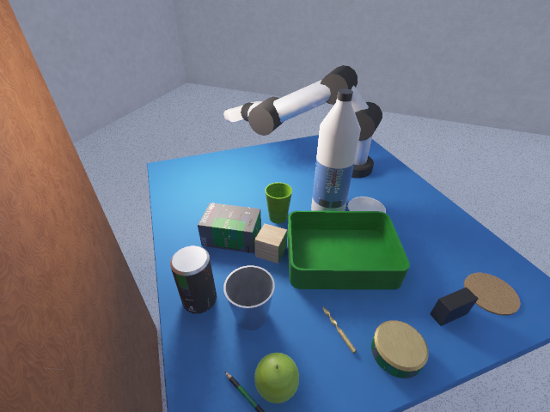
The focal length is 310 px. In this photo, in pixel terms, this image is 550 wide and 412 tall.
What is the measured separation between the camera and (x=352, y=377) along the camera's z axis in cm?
49.9

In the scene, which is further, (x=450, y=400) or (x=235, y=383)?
(x=450, y=400)

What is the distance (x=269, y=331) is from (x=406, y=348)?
230 millimetres

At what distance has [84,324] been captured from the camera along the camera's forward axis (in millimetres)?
693

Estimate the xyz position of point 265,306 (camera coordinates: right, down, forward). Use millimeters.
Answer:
(-15, 167, 514)

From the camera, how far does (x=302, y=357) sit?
1.714 ft

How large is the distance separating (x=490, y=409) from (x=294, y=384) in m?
1.341

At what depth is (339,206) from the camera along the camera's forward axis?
2.509 feet

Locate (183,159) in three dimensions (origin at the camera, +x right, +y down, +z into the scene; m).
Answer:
(-0.300, -0.153, 1.016)

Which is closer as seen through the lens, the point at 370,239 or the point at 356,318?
the point at 356,318

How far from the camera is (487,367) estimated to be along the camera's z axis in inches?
20.19

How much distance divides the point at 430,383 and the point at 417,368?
0.144 feet

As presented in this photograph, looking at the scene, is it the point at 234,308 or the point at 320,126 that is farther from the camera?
the point at 320,126

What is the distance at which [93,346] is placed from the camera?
0.714m

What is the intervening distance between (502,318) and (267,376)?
1.505 feet

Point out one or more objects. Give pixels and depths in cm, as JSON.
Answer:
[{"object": "bottle", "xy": [336, 155], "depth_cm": 67.1}, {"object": "can", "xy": [194, 279], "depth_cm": 51.7}, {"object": "box", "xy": [229, 227], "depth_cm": 66.9}]

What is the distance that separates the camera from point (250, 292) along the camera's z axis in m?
0.587

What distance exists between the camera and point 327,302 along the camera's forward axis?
23.80 inches
